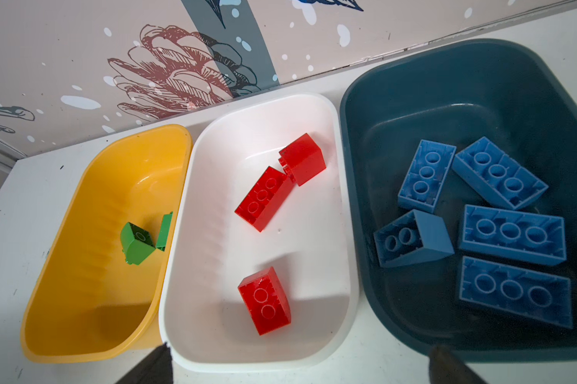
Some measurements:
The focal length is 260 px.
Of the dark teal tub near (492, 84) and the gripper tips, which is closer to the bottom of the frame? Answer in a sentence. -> The gripper tips are nearer the bottom of the frame than the dark teal tub near (492, 84).
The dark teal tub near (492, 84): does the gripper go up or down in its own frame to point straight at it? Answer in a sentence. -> For pointing at the dark teal tub near (492, 84), the required vertical shift in the end effector's frame is up.
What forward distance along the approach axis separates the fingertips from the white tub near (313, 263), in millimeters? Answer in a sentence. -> The axial distance from the jaws to the white tub near (313, 263) is 145 millimeters.
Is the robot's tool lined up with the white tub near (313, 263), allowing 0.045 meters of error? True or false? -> False
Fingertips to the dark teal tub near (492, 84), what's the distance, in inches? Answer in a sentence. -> The gap between the jaw tips and the dark teal tub near (492, 84) is about 11.5 inches.
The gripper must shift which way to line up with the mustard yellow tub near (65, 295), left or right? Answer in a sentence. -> The mustard yellow tub near (65, 295) lies to the gripper's left.
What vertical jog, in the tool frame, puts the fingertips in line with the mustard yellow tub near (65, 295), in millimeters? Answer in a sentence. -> For the arm to point straight at the mustard yellow tub near (65, 295), its up/down shift in the gripper's own frame is 120 millimeters down.
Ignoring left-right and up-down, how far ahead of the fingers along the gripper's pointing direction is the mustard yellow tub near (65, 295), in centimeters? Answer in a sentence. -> Depth-wise, along the approach, the mustard yellow tub near (65, 295) lies in front of the fingers by 15.6 centimeters.
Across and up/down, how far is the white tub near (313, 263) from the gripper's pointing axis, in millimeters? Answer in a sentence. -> The in-plane displacement from the gripper axis to the white tub near (313, 263) amounts to 14 millimeters right and 72 millimeters down.
